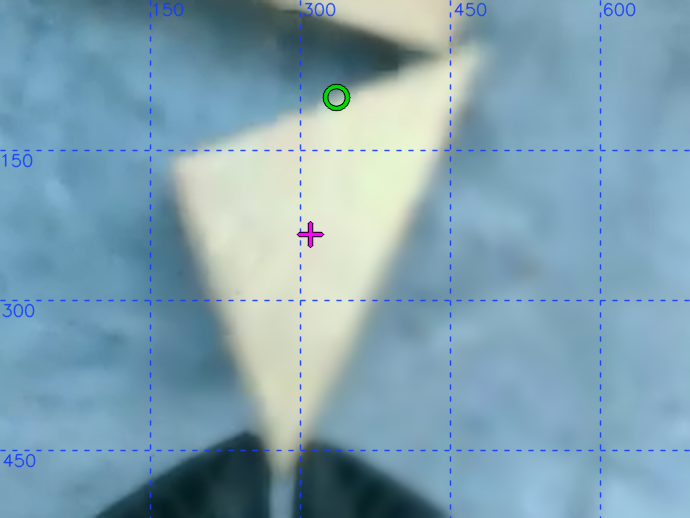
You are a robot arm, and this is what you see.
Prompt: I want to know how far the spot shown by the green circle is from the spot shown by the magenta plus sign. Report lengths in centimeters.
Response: 2

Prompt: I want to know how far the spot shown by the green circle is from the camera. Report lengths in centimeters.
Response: 12

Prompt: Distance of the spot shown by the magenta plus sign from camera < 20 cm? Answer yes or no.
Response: yes

